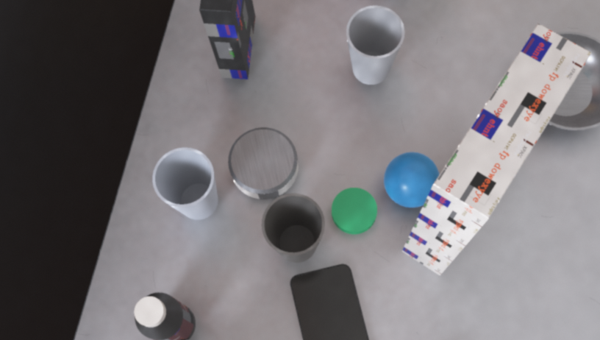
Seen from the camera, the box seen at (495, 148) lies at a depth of 26.2 inches.
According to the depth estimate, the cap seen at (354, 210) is 37.4 inches from the camera.
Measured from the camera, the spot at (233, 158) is 37.5 inches away.
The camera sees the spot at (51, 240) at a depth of 47.6 inches.
